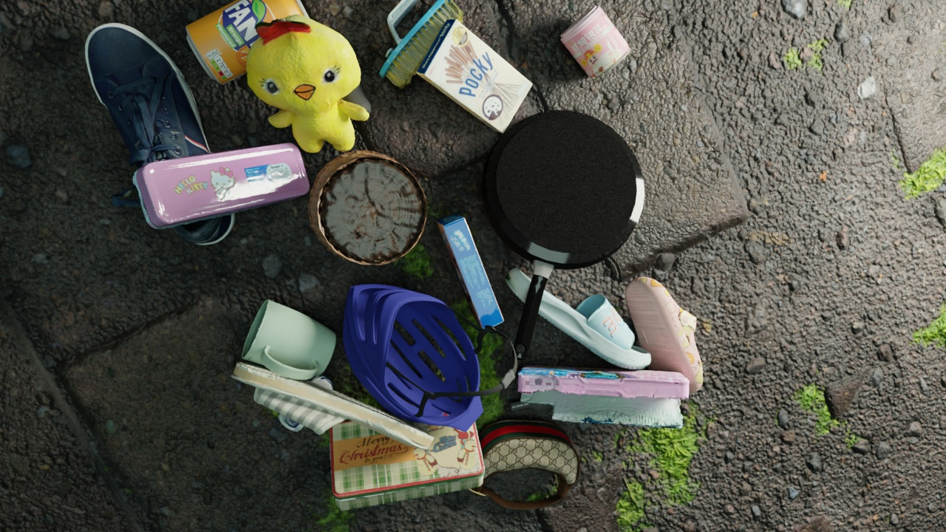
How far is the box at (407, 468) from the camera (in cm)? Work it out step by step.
Opposite edges: (330, 473), (481, 447)
Actual span across the view ≈ 21.1 cm
Span in pixels = sqrt((481 - 330)^2 + (473 - 447)^2) = 153 px
Focal length ≈ 680 px
Depth = focal length * actual span / span in pixels = 680 * 21.1 / 153 = 93.8 cm
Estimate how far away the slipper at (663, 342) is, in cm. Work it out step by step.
Opposite edges: (650, 277), (690, 392)
Actual span across the view ≈ 17.9 cm
Span in pixels = sqrt((690 - 650)^2 + (392 - 277)^2) = 122 px
Depth = focal length * actual span / span in pixels = 680 * 17.9 / 122 = 99.8 cm
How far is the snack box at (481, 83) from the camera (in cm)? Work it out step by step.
Opposite edges: (433, 43), (520, 106)
Actual span across the view ≈ 14.3 cm
Span in pixels = sqrt((520 - 433)^2 + (106 - 43)^2) = 107 px
Depth = focal length * actual span / span in pixels = 680 * 14.3 / 107 = 90.9 cm
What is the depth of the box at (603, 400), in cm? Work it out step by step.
Opposite edges: (518, 386), (688, 396)
Actual span across the view ≈ 23.9 cm
Span in pixels = sqrt((688 - 518)^2 + (396 - 386)^2) = 170 px
Depth = focal length * actual span / span in pixels = 680 * 23.9 / 170 = 95.6 cm
